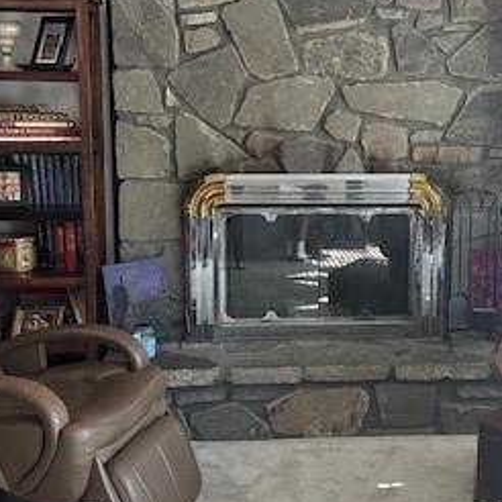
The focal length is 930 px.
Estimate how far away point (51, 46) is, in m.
3.814
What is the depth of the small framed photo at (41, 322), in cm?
391.8
